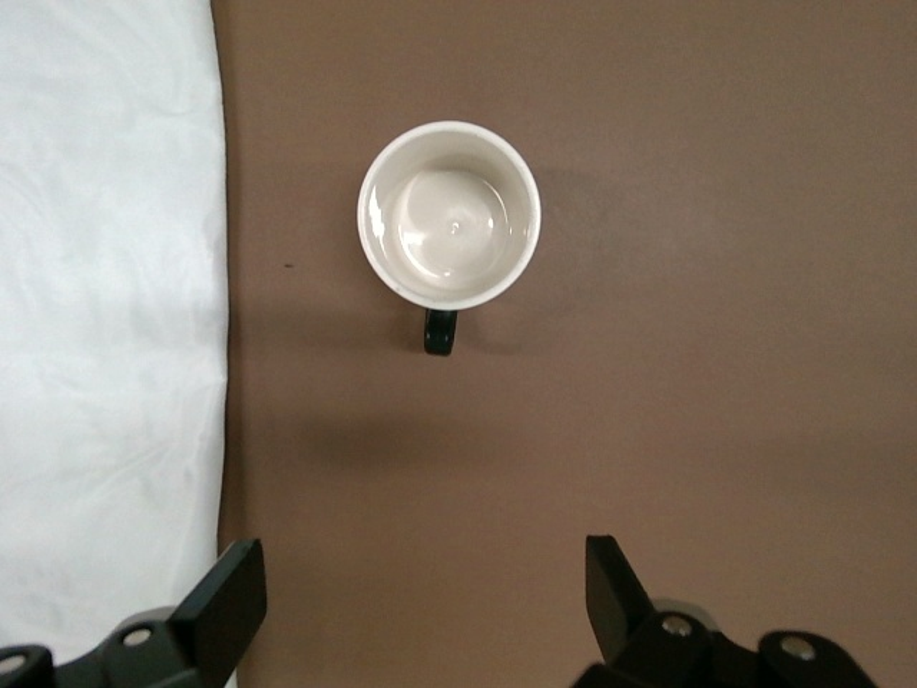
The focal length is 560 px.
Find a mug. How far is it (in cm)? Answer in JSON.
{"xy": [447, 207], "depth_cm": 36.1}
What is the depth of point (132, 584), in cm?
39.3
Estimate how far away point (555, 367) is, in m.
0.379
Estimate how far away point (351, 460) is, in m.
0.395
